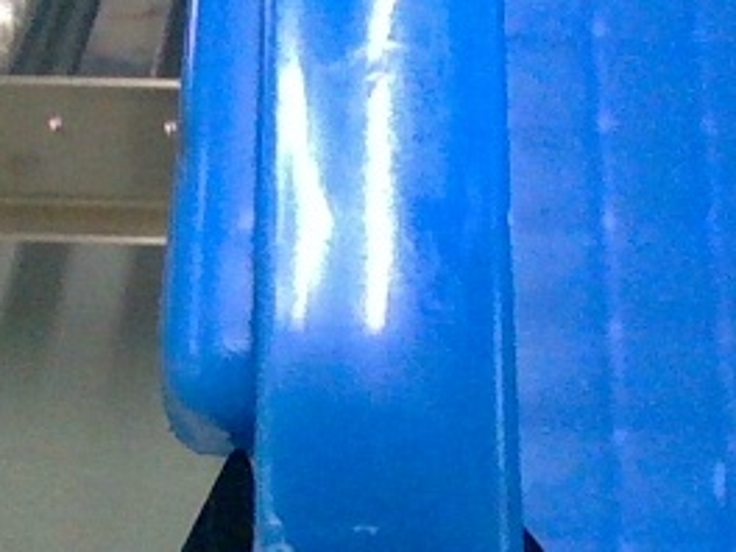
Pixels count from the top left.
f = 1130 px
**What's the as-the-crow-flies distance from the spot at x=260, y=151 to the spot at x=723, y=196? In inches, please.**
Close to 7.3 inches.

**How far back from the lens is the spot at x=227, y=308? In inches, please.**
The depth is 2.8 inches.

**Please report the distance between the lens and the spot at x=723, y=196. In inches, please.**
Looks like 9.4 inches.

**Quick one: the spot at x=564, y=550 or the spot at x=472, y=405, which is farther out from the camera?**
The spot at x=564, y=550 sits farther back.

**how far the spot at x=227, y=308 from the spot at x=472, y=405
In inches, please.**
About 0.7 inches, straight-line.

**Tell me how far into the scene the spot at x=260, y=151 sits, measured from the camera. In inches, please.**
Close to 2.9 inches.

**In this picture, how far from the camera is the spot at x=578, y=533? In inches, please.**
Somewhere near 8.8 inches.

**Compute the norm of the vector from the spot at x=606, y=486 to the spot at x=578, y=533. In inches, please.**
My estimate is 0.4 inches.

